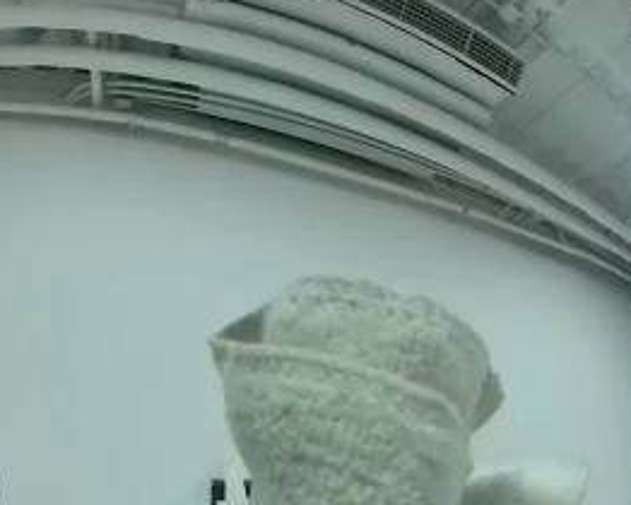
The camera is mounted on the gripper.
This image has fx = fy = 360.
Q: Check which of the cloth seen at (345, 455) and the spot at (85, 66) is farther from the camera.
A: spot at (85, 66)
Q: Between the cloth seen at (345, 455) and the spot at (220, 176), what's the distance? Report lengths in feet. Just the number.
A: 6.0
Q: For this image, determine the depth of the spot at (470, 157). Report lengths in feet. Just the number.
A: 6.3
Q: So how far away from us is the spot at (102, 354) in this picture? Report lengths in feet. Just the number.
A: 3.9
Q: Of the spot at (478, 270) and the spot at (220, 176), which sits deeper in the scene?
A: spot at (478, 270)
